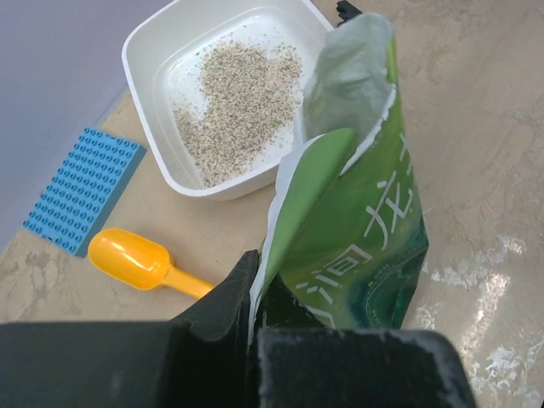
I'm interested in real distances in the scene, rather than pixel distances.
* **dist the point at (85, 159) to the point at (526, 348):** 62.7 centimetres
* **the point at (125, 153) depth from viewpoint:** 51.1 centimetres
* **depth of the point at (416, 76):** 45.6 centimetres
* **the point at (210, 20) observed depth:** 56.2 centimetres
